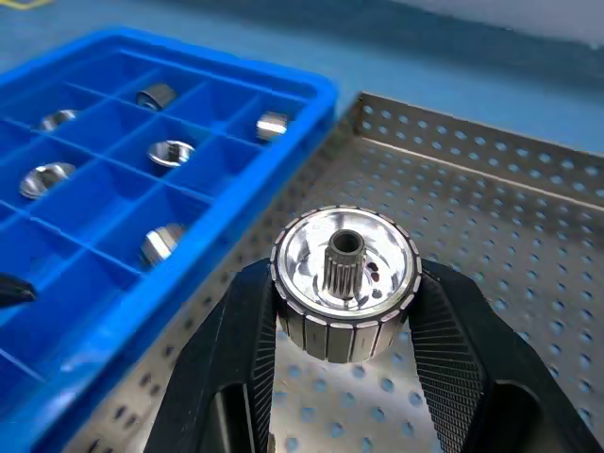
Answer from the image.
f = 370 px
Order the steel tray located at x=528, y=237 and the blue tray located at x=218, y=105 by distance to the camera: which is closest? Answer in a sentence. The steel tray is nearer.
In this picture, how far from the camera is the spot at x=557, y=228? Tell me briefly. Estimated at 27.6 cm.
How much farther from the viewer is the spot at x=203, y=80 than the spot at x=518, y=239? Tell me briefly. 5.9 cm more distance.
Need depth of the spot at x=229, y=147 from the camera. Answer in a sentence. Its depth is about 27.9 cm.
Distance of the spot at x=293, y=238 from the lens? Tell me briefly. 9.3 cm or so.
Give me the depth of the spot at x=187, y=190. Answer in a sentence. It's 23.4 cm away.
